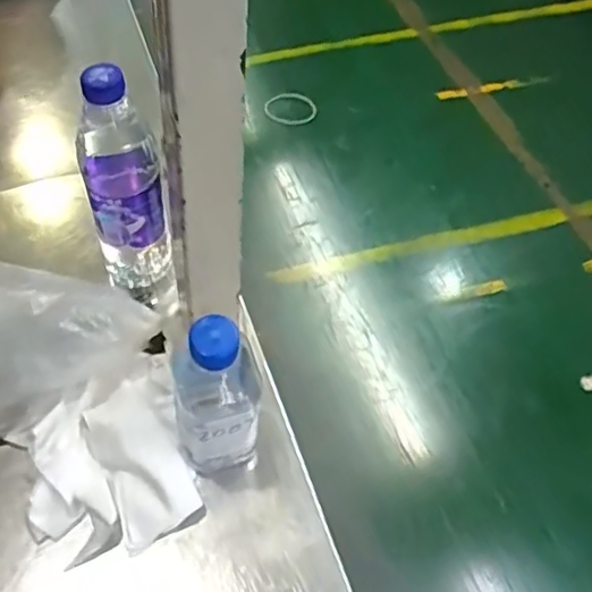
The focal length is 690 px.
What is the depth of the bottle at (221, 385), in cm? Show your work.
Opposite edges: (209, 315), (221, 471)
True span ≈ 11.0 cm
Span in the image = √((221 − 209)² + (471 − 315)²) = 156 px
Distance from the camera = focal length × true span / span in the image = 690 × 11.0 / 156 = 48.7 cm
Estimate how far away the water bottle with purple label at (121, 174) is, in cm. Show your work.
Opposite edges: (95, 64), (159, 312)
True span ≈ 20.9 cm
Span in the image = √((159 − 95)² + (312 − 64)²) = 256 px
Distance from the camera = focal length × true span / span in the image = 690 × 20.9 / 256 = 56.3 cm
